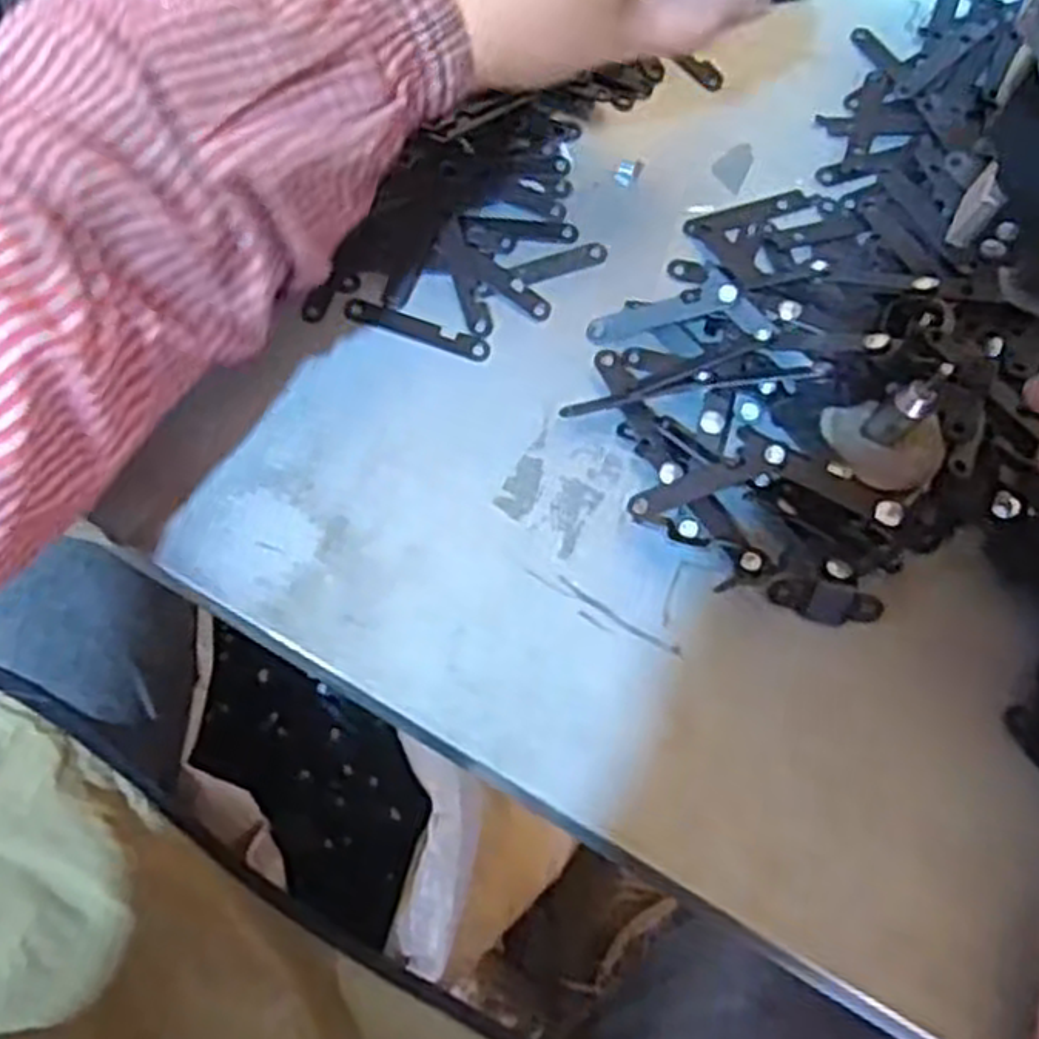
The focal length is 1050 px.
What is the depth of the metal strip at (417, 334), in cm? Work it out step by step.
Edge pixels: (344, 306), (489, 352)
Actual span ≈ 5.3 cm
Span in the image = √((489 − 344)² + (352 − 306)²) = 152 px
Depth = focal length × actual span ÷ span in the image = 1050 × 5.3 ÷ 152 = 36.6 cm
